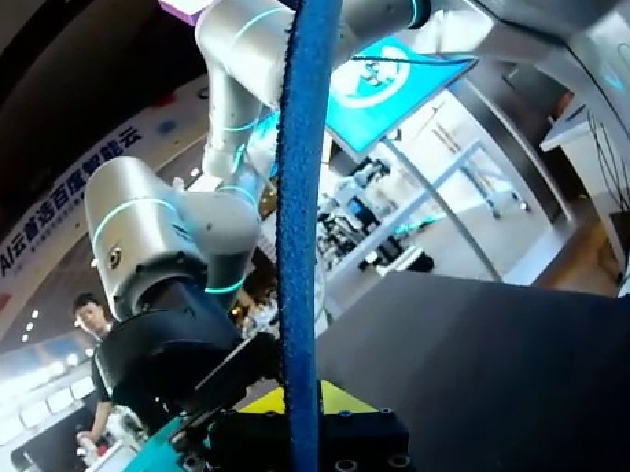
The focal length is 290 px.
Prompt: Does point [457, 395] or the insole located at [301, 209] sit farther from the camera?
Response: point [457, 395]

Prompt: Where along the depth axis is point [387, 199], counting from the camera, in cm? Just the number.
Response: 451.0

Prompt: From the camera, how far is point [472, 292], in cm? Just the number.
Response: 41.0

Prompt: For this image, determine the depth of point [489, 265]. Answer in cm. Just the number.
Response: 140.5

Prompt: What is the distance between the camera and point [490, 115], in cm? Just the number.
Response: 144.4

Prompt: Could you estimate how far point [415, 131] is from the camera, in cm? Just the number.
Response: 375.5

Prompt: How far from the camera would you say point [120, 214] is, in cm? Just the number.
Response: 22.0

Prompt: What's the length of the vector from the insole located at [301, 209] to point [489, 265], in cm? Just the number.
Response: 167.1

